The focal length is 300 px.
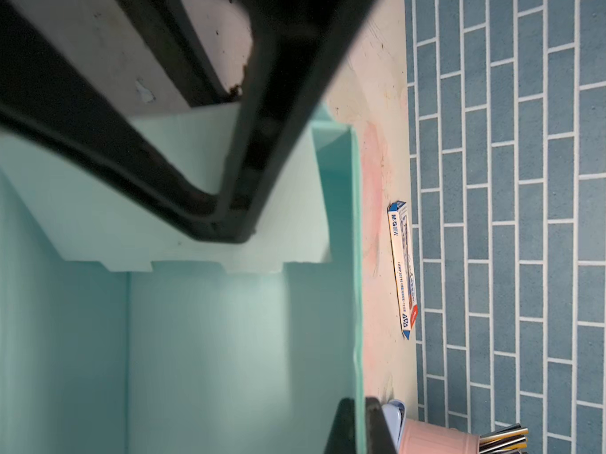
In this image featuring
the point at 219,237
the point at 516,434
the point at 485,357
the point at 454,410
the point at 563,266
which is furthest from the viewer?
the point at 454,410

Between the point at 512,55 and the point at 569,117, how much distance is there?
13.4 centimetres

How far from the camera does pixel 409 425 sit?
0.42 metres

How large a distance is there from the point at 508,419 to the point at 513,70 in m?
0.57

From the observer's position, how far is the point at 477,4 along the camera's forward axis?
19.08 inches

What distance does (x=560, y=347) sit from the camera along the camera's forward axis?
0.42 m

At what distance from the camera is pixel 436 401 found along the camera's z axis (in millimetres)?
547

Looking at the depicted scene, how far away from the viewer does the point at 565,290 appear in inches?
16.46

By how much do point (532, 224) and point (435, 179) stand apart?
177 millimetres

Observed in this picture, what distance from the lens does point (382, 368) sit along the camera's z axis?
0.38 meters

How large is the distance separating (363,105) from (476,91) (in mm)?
278

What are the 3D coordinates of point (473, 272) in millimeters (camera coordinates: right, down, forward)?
(311, 79, 500)

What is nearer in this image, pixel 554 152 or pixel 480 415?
pixel 554 152

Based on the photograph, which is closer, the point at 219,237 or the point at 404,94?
the point at 219,237

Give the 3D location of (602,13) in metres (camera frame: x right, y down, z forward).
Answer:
(0.439, -0.297, 0.386)

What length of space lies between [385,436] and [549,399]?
0.58m

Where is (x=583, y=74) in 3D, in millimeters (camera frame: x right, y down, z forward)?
(426, -219, 400)

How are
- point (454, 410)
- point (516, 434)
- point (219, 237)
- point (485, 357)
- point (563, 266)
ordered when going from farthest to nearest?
1. point (454, 410)
2. point (485, 357)
3. point (563, 266)
4. point (516, 434)
5. point (219, 237)

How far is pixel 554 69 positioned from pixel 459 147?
0.17 meters

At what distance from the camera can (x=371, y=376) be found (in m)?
0.35

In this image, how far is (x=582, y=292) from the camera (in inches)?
15.95

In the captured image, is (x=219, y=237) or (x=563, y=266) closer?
(x=219, y=237)

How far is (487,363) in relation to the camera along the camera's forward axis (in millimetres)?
490
